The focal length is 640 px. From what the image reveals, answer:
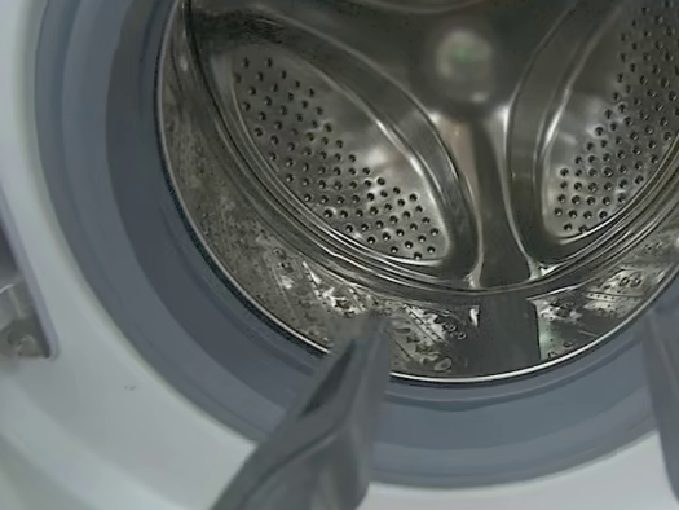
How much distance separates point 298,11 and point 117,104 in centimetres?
39.3

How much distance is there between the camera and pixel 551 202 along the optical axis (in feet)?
2.240

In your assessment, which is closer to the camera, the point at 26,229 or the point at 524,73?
the point at 26,229

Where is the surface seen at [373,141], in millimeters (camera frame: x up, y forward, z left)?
(120, 705, -37)

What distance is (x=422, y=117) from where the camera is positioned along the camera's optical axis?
0.675 m

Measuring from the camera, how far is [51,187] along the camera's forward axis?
0.323 m

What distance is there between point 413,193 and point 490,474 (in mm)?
417

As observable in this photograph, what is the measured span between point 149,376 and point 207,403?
1.25 inches

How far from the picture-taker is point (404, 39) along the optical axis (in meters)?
0.649

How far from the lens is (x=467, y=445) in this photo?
1.143ft

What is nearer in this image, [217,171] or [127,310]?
[127,310]

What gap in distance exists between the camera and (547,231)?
0.699 meters

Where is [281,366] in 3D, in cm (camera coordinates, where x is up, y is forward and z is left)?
(-6.7, 40.1, 3.3)

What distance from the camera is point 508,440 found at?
34.2 cm

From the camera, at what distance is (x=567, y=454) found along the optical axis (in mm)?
329

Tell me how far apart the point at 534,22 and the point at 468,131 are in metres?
0.127

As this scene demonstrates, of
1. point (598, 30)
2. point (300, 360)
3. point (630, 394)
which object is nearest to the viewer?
point (630, 394)

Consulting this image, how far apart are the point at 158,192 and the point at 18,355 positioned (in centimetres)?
10.6

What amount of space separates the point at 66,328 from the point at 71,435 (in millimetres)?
70

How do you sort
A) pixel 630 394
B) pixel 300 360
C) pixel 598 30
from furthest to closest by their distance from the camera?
pixel 598 30 > pixel 300 360 > pixel 630 394

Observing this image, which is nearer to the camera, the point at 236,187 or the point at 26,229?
the point at 26,229

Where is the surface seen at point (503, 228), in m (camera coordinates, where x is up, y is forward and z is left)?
(0.031, 0.710, -0.183)

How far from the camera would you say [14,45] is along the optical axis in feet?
0.983
